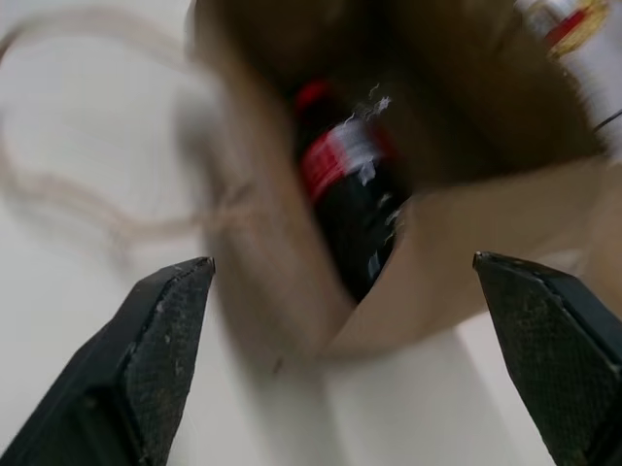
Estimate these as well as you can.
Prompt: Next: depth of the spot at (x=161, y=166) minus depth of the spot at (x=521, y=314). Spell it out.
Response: fourteen centimetres

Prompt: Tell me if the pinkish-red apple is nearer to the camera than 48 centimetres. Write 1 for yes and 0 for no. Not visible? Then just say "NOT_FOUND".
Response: NOT_FOUND

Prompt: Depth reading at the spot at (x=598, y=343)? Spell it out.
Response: six centimetres

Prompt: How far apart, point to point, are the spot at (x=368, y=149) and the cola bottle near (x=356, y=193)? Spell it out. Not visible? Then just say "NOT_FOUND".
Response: three centimetres

